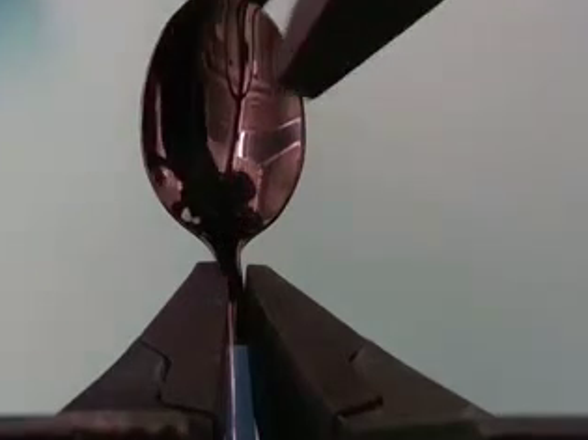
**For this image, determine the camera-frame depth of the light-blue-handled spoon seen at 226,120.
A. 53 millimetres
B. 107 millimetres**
B. 107 millimetres

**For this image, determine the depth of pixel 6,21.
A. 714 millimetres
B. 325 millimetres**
B. 325 millimetres

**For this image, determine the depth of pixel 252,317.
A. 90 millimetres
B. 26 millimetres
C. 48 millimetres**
A. 90 millimetres

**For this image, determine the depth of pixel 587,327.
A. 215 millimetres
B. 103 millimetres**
A. 215 millimetres

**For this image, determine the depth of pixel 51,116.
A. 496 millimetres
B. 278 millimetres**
B. 278 millimetres

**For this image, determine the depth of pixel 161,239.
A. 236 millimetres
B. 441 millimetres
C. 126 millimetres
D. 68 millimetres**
A. 236 millimetres

